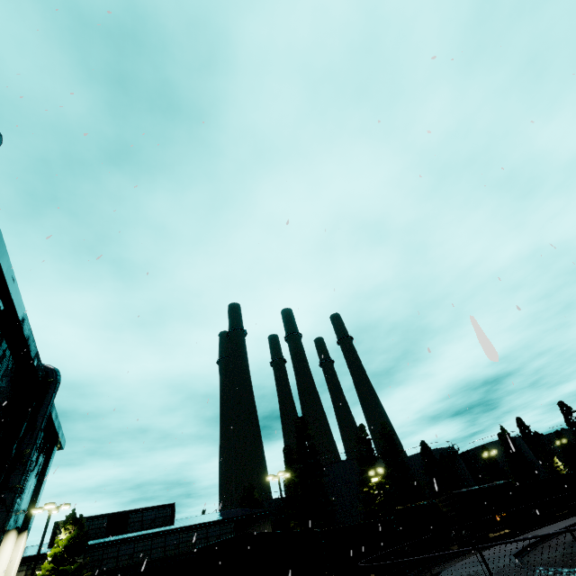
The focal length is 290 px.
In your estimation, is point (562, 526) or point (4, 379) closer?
point (4, 379)

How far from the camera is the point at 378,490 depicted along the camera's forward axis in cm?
3916

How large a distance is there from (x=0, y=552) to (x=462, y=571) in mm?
31606

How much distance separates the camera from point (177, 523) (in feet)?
106

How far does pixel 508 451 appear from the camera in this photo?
186 ft

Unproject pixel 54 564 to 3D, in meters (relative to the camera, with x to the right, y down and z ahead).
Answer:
(-17.44, 20.66, 21.50)

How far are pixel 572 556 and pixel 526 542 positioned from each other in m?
12.3

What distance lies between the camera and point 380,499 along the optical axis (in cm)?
3750

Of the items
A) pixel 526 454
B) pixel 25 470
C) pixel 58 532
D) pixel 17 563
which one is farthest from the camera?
pixel 526 454

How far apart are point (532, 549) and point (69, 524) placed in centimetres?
3678

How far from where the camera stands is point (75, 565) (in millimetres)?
21234

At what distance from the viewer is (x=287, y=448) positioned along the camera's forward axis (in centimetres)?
4794

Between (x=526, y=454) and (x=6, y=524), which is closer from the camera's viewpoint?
(x=6, y=524)

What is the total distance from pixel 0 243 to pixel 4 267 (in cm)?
125

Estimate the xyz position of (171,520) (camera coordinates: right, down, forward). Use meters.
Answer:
(-12.43, 24.81, 30.72)

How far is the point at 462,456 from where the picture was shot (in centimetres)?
6662

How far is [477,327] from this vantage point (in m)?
0.98

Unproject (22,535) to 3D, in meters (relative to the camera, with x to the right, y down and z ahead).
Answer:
(-20.45, 18.99, 22.14)

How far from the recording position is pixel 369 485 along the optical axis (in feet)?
130

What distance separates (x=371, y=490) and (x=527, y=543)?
59.6 feet

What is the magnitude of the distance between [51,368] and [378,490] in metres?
40.5

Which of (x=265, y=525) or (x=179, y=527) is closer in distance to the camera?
(x=179, y=527)

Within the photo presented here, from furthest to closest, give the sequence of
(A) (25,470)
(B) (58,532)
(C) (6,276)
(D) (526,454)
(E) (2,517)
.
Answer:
(D) (526,454) > (B) (58,532) > (A) (25,470) > (E) (2,517) > (C) (6,276)
